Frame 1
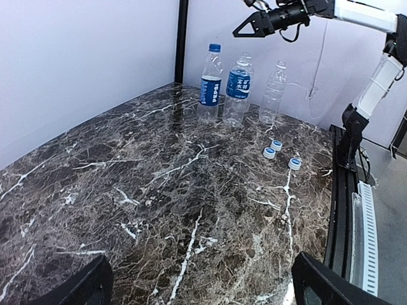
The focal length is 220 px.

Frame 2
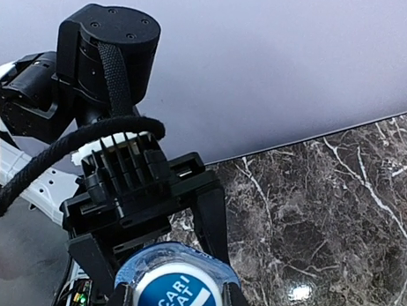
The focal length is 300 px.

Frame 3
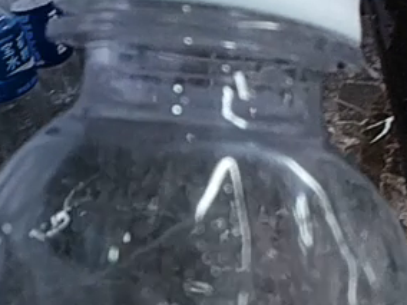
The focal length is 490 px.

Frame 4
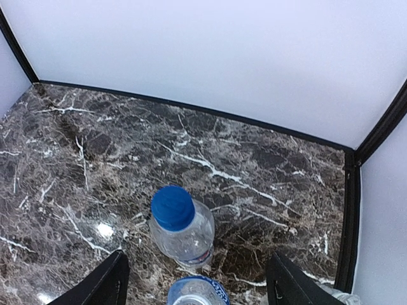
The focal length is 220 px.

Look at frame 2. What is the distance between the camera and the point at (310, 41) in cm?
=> 47.6 cm
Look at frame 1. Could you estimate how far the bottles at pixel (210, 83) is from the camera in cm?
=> 56.7 cm
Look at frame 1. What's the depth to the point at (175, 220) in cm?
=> 36.2 cm
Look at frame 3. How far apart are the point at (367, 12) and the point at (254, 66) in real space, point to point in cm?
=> 75.9 cm
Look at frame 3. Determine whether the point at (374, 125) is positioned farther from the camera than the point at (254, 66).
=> yep
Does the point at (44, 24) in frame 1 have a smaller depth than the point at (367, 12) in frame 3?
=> yep
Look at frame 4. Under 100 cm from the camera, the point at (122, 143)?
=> yep
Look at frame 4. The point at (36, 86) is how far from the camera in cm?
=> 67.5 cm
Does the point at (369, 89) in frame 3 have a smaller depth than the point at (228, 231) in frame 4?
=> nope
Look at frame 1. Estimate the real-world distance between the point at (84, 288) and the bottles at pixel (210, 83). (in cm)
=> 56.3 cm
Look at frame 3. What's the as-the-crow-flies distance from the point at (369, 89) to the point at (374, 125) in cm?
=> 7.0 cm
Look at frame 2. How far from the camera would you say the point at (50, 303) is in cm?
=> 42.1 cm
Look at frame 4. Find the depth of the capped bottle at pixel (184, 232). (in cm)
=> 15.9 cm
